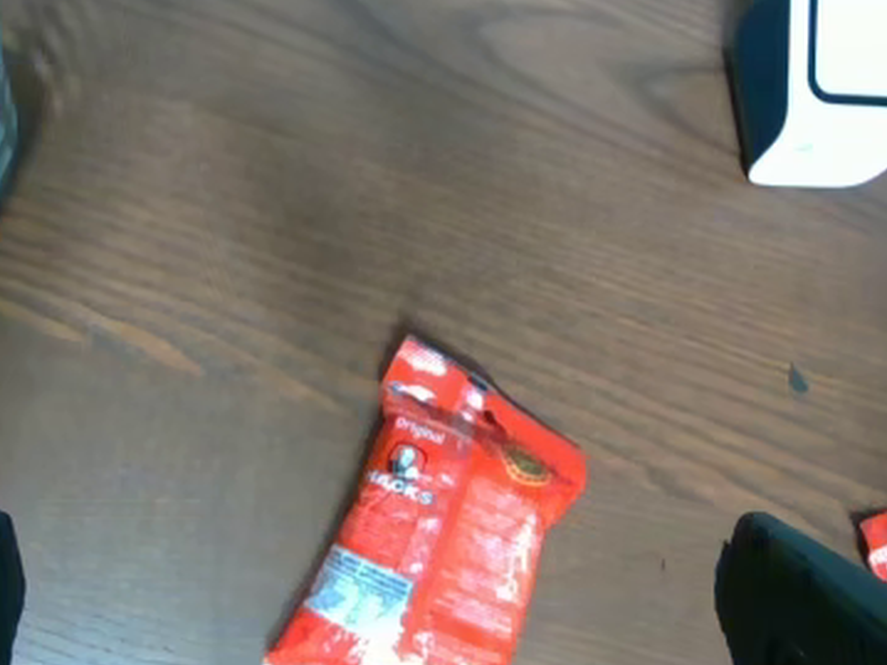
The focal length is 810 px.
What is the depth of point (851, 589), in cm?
7.3
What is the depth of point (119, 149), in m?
0.441
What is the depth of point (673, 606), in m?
0.414
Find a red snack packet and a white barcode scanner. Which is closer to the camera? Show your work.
Red snack packet: pixel (399, 634), depth ≈ 35.9 cm
White barcode scanner: pixel (828, 48), depth ≈ 44.6 cm
Depths: 35.9 < 44.6
Closer to the camera: red snack packet
